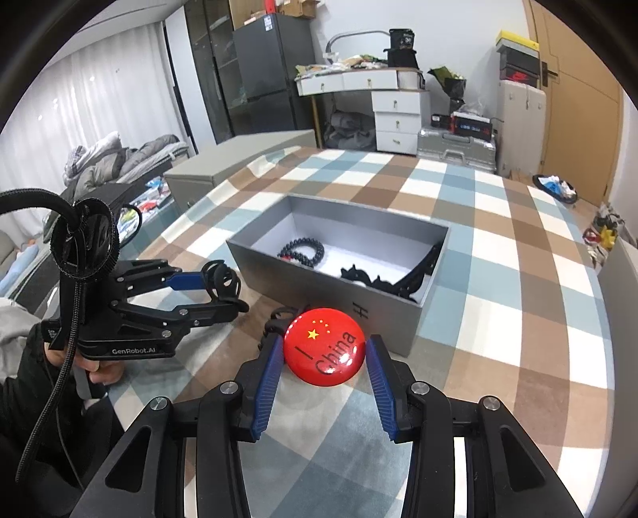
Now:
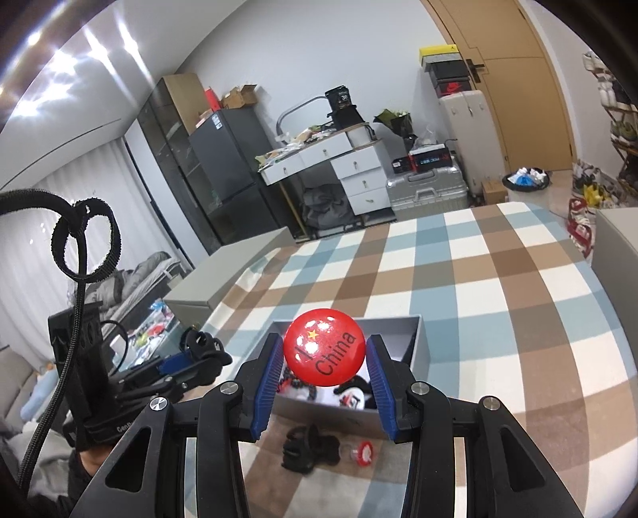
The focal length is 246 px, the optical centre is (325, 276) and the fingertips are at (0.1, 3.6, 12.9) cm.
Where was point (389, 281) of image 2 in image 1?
[409, 202]
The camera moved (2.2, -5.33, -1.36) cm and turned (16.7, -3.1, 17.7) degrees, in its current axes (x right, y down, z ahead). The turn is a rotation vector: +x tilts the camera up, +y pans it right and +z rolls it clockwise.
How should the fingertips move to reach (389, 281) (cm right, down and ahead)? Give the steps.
Match in image 1: (409, 202)
Lens distortion: too large to triangulate
Estimated depth ≈ 37.4 cm
Right of the camera ≈ 9.9 cm
Down from the camera ≈ 0.6 cm
From the fingertips = (right, down, depth) - fingertips = (9.9, 0.6, 37.4) - (0.1, 3.6, 12.9) = (9.8, -3.0, 24.5) cm
Between the fingers? no
